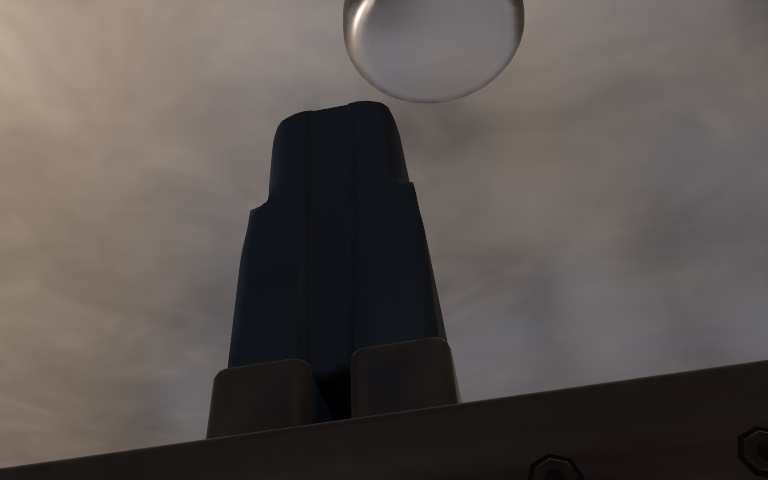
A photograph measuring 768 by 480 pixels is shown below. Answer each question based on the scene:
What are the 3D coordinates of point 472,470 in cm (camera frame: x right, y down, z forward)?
(0.8, 2.1, 6.3)

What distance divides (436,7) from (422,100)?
0.083 feet

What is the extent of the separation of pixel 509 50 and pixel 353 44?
0.114 ft

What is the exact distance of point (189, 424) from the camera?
0.491m

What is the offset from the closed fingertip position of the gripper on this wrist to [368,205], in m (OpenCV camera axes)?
(0.003, 0.005, -0.033)

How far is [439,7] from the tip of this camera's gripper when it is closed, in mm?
45

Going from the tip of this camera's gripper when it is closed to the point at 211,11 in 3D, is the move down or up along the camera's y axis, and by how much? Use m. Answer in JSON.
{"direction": "up", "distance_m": 0.066}

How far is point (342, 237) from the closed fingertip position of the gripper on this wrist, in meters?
0.036

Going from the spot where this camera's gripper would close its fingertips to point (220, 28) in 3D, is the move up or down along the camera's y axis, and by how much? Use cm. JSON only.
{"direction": "up", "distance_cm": 6.2}

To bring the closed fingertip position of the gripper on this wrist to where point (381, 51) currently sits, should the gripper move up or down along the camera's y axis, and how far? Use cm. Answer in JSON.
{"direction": "up", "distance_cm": 3.2}

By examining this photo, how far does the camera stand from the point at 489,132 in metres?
0.283

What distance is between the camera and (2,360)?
0.410 metres

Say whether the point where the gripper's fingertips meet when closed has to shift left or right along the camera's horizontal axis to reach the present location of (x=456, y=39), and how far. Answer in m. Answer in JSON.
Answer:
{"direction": "right", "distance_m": 0.021}

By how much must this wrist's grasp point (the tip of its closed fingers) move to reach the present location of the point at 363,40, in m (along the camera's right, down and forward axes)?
(0.001, -0.033, 0.021)

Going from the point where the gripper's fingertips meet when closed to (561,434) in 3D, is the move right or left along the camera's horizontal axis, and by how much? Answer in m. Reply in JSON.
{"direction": "right", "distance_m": 0.022}

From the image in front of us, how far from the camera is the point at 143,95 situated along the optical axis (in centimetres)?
26.0

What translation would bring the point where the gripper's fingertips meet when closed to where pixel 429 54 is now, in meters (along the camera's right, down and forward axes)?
(0.016, -0.031, 0.025)

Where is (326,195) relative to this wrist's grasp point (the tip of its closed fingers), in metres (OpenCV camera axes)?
(-0.003, 0.003, -0.029)

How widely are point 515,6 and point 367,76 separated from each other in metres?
0.036

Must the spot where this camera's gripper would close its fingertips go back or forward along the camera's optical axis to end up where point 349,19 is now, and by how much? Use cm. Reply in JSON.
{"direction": "forward", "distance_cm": 1.9}
